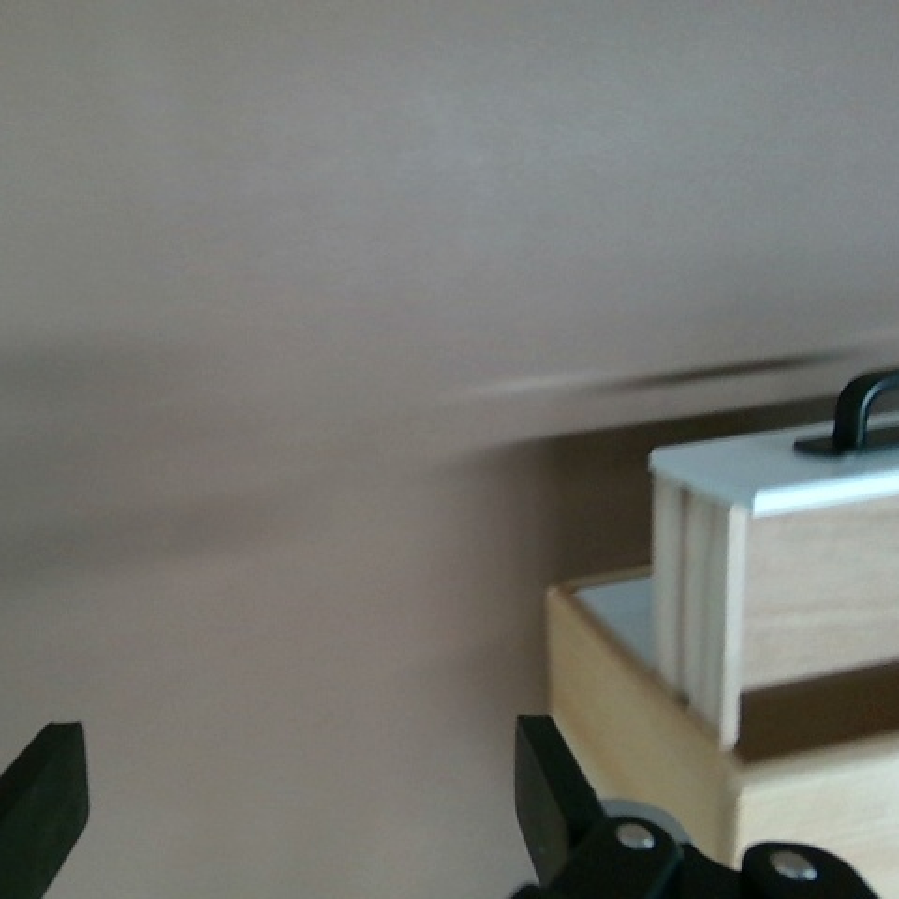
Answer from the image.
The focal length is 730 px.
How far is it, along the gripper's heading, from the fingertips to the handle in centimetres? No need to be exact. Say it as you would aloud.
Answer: seventeen centimetres
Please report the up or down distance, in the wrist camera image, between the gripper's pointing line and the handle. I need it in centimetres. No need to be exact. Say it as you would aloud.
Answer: seven centimetres up
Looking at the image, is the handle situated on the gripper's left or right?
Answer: right
